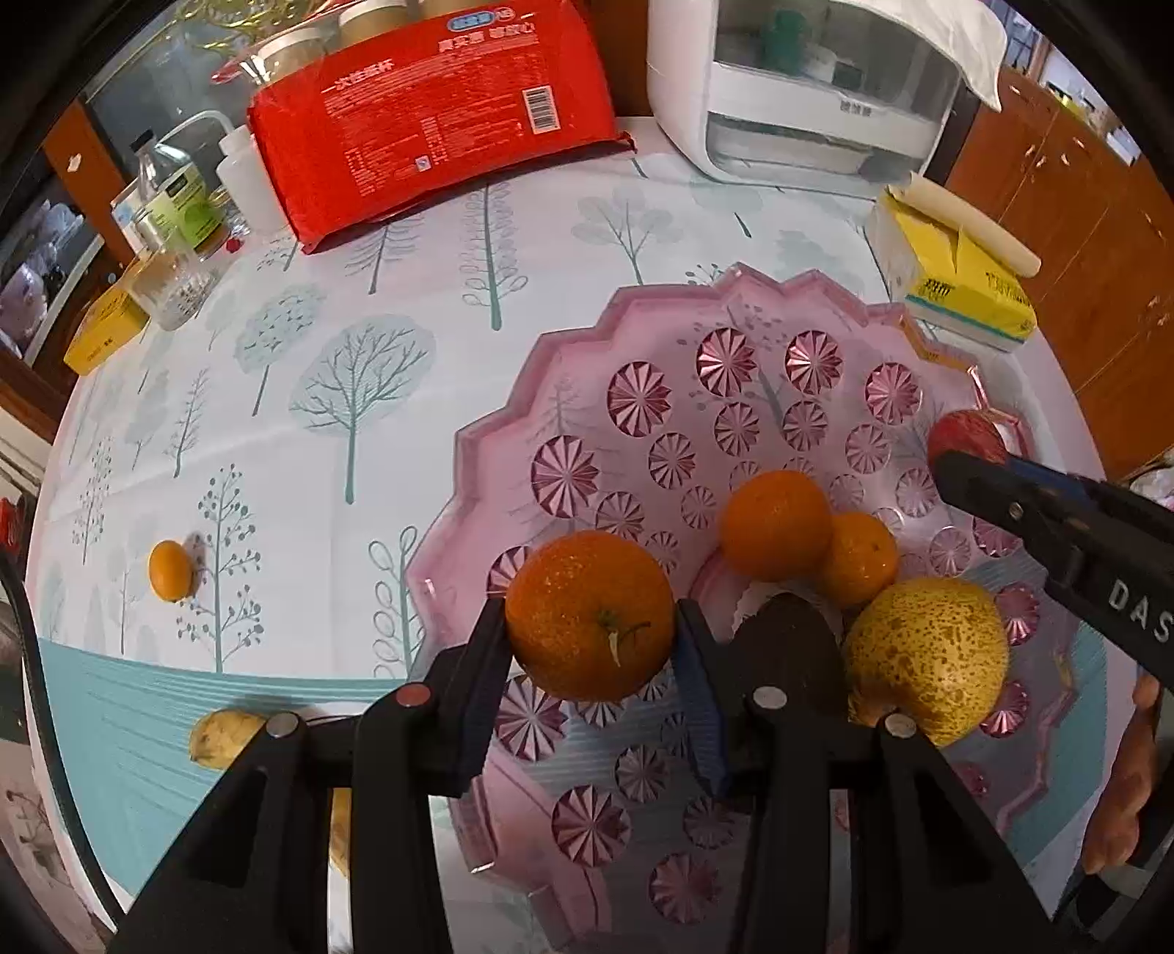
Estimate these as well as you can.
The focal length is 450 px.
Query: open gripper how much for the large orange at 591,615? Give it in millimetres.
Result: 40mm or so.
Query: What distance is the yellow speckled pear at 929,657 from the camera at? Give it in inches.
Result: Maybe 4.1in.
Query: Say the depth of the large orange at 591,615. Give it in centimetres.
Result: Roughly 9.7cm from the viewpoint.
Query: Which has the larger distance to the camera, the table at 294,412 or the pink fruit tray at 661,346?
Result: The more distant is the table.
